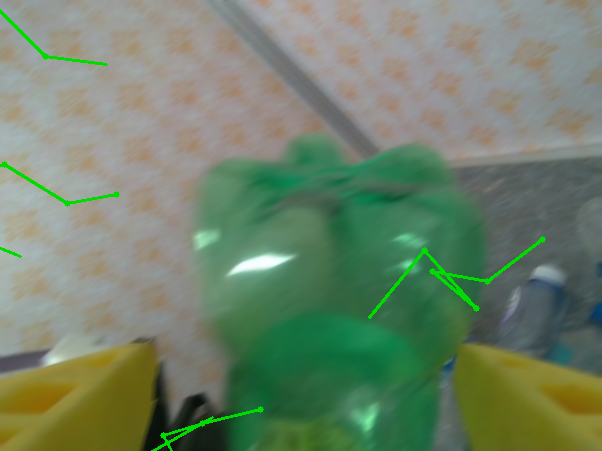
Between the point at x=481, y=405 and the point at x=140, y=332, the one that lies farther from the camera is the point at x=140, y=332.
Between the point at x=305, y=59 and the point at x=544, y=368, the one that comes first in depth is the point at x=544, y=368.
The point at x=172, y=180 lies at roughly 27.5 inches from the camera.
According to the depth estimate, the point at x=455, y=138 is 27.9 inches from the camera.
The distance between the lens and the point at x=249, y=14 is 28.5 inches.
